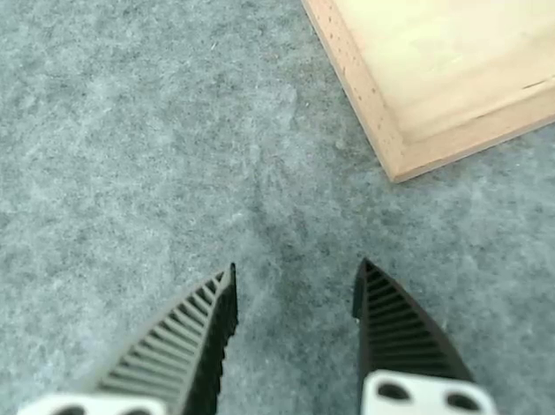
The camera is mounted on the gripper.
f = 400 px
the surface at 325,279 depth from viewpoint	14.9 centimeters
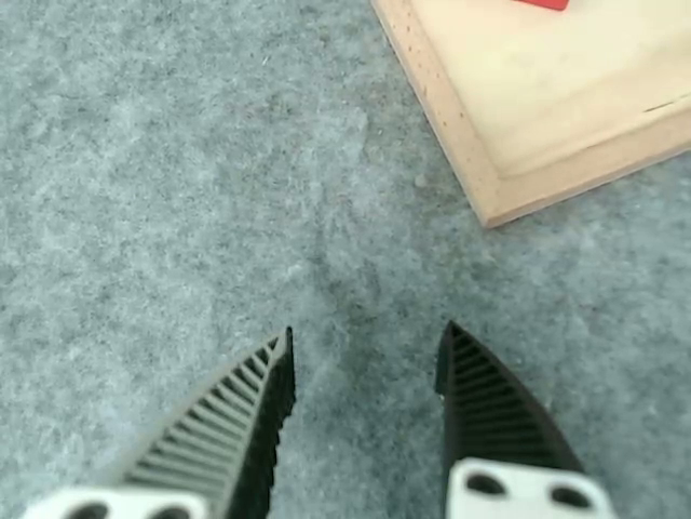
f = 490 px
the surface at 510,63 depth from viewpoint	16.3 centimeters
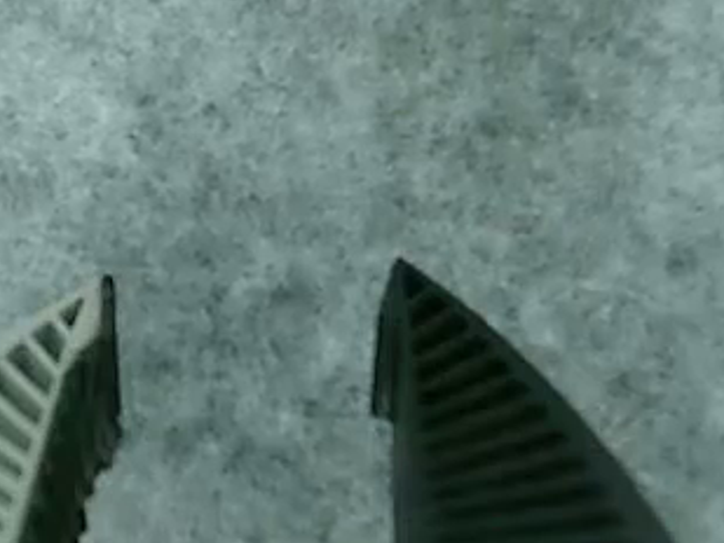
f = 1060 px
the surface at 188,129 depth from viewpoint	13.4 centimeters
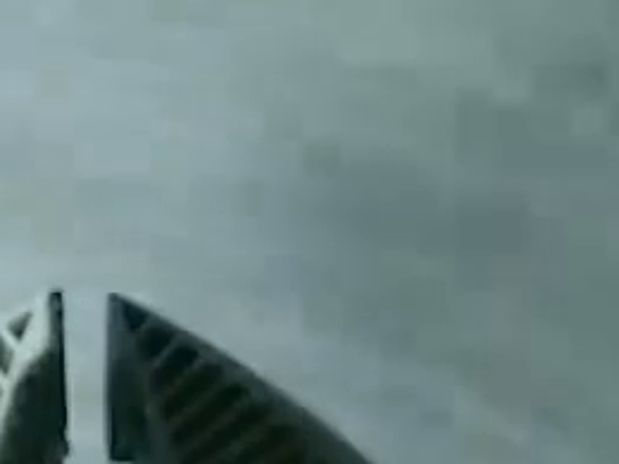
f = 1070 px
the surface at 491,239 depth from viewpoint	19.9 centimeters
